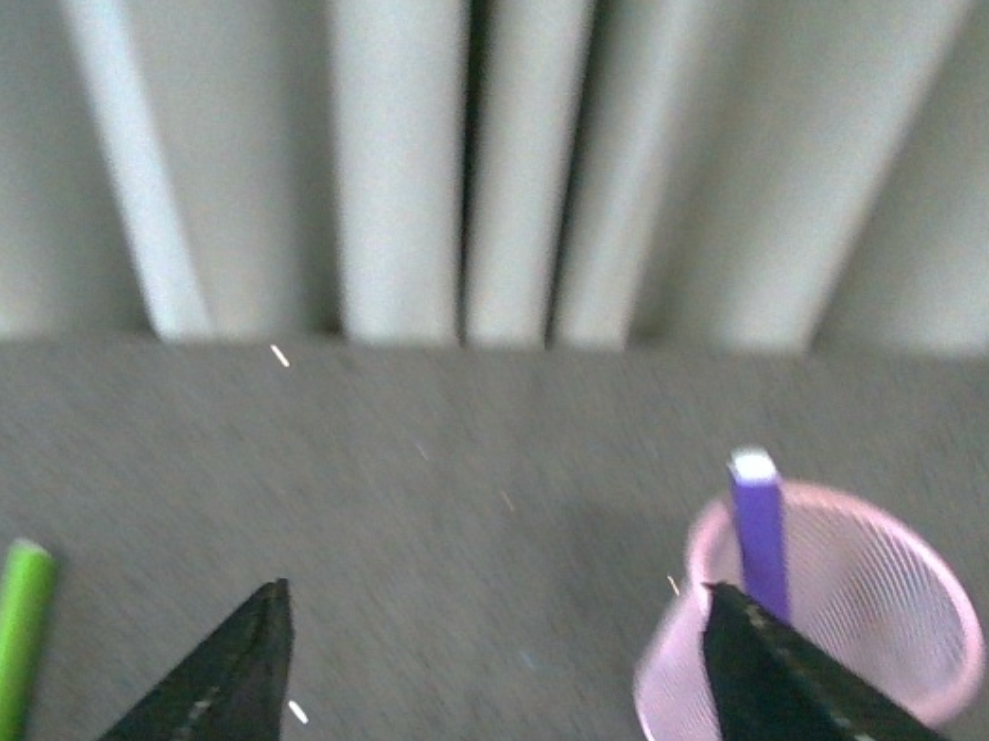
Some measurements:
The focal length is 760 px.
The forward offset of the purple pen from the gripper's fingertips along the approach axis is 14.4 centimetres.
The forward offset of the green marker from the gripper's fingertips along the approach axis is 16.1 centimetres.
I need to move sideways to line up with the purple pen, and the move is 10.5 centimetres right.
For the fingers to line up with the green marker, the hand should shift 18.5 centimetres left.
